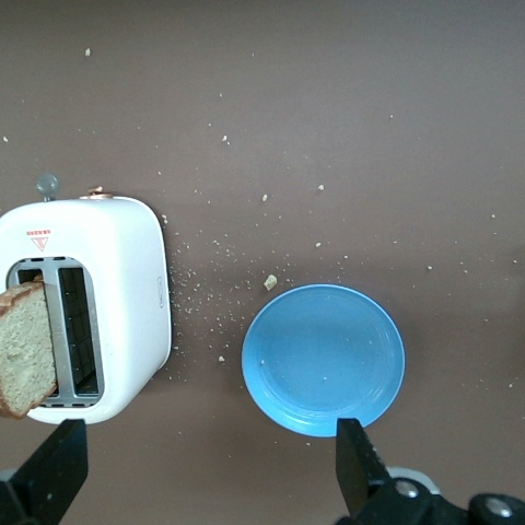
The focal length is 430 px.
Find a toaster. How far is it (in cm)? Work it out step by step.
Pixel: (94, 246)
Edges: (64, 200), (108, 417)
Size in the image = √((108 − 64)² + (417 − 200)²) = 221 px
Actual size ≈ 21.3 cm
Distance = focal length × actual size ÷ size in the image = 430 × 21.3 ÷ 221 = 41.4 cm
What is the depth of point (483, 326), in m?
0.51
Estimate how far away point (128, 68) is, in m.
0.51
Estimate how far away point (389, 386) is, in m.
0.52
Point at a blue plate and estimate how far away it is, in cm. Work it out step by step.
Pixel: (322, 358)
Edges: (246, 385), (399, 334)
Size in the image = √((399 − 246)² + (385 − 334)²) = 161 px
Actual size ≈ 19.7 cm
Distance = focal length × actual size ÷ size in the image = 430 × 19.7 ÷ 161 = 52.6 cm
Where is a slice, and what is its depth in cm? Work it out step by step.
Pixel: (13, 354)
Edges: (4, 292), (19, 418)
Size in the image = √((19 − 4)² + (418 − 292)²) = 127 px
Actual size ≈ 10.8 cm
Distance = focal length × actual size ÷ size in the image = 430 × 10.8 ÷ 127 = 36.6 cm
